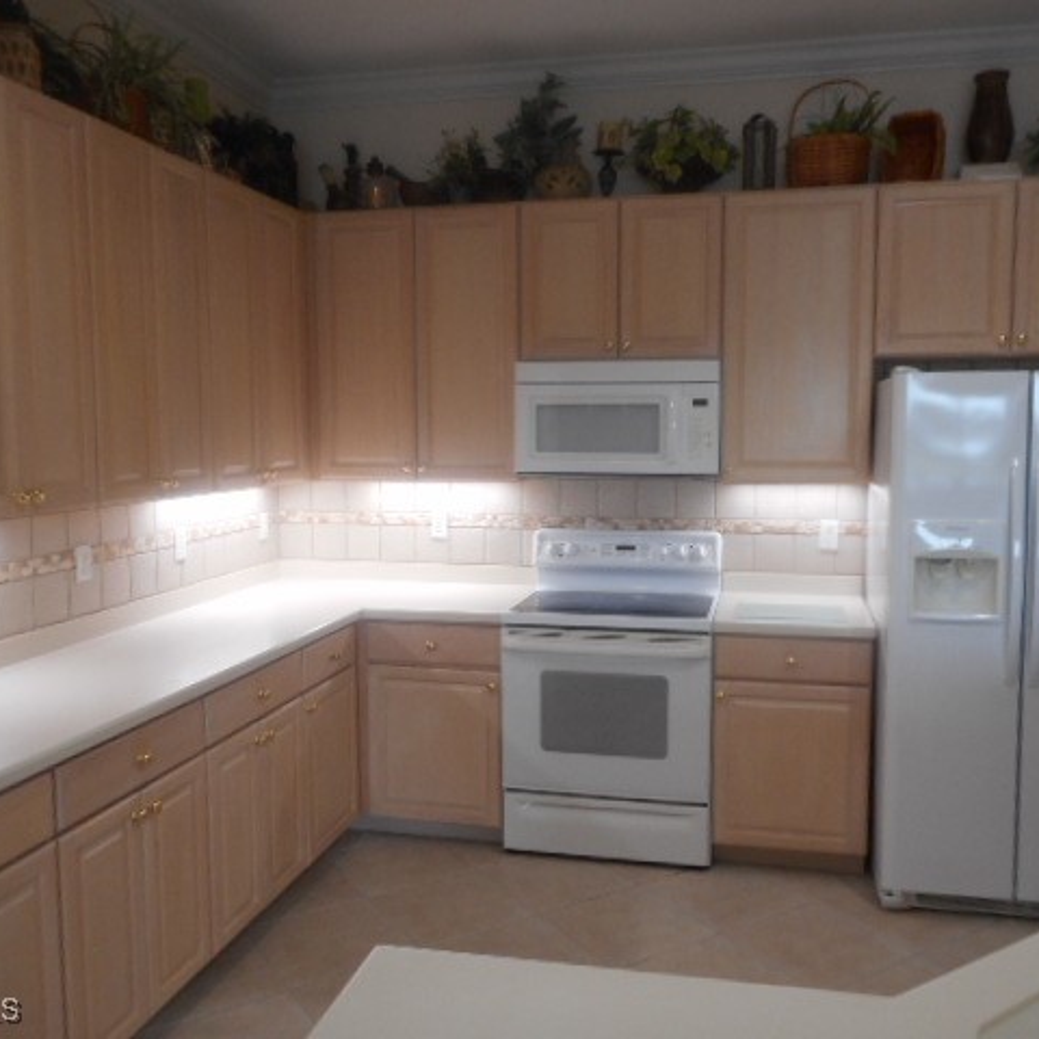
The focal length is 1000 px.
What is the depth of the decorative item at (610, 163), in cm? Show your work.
Edge pixels: (612, 120), (605, 197)
Real size ≈ 30.1 cm
Apparent size = √((612 − 605)² + (197 − 120)²) = 77 px
Distance = focal length × real size / apparent size = 1000 × 30.1 / 77 = 390.9 cm
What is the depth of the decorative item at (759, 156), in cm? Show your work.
Edge pixels: (759, 112), (758, 190)
Real size ≈ 29.1 cm
Apparent size = √((759 − 758)² + (190 − 112)²) = 78 px
Distance = focal length × real size / apparent size = 1000 × 29.1 / 78 = 373.1 cm
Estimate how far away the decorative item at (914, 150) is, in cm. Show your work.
Edge pixels: (914, 111), (914, 182)
Real size ≈ 26.0 cm
Apparent size = 182 − 111 = 71 px
Distance = focal length × real size / apparent size = 1000 × 26.0 / 71 = 366.2 cm
